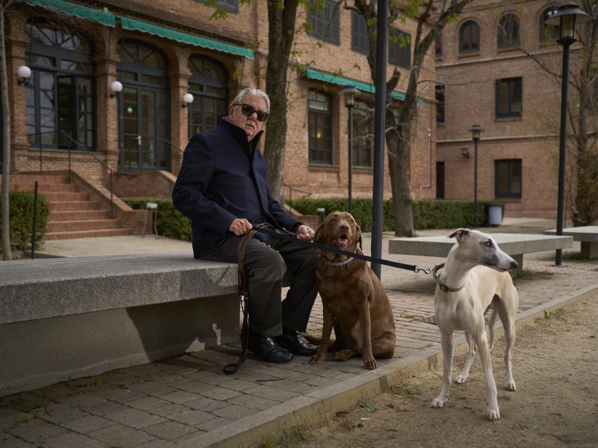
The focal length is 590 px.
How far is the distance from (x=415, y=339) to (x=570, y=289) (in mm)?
4055

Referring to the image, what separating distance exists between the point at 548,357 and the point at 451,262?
2.17 meters

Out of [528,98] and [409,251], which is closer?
[409,251]

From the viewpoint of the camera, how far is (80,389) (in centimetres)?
371

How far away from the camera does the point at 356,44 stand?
26.3m

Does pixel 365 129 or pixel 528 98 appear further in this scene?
pixel 528 98

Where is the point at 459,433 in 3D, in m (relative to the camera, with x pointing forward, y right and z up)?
(3.32, 0.90, -1.17)

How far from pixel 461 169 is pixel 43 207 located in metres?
27.8

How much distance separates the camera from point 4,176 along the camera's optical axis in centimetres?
941

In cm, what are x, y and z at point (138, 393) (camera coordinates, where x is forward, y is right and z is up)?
(362, -99, -105)

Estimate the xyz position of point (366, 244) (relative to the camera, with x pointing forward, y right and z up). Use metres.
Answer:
(15.52, 1.77, -0.55)

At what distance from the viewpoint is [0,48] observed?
9.51m

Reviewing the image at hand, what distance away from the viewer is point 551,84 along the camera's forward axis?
104 feet

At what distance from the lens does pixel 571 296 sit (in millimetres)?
7511

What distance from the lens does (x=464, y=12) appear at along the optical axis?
113 ft

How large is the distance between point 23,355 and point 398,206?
14.9m

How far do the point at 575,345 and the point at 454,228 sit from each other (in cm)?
2040

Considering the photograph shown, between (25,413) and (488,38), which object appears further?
(488,38)

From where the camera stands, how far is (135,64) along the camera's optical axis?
1853cm

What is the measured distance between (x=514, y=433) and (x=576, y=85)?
65.9 feet

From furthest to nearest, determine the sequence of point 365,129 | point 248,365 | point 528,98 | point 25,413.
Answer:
point 528,98 > point 365,129 > point 248,365 > point 25,413

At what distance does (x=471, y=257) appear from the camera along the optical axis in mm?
3418

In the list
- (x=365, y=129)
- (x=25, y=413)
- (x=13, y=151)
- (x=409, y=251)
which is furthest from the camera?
(x=365, y=129)
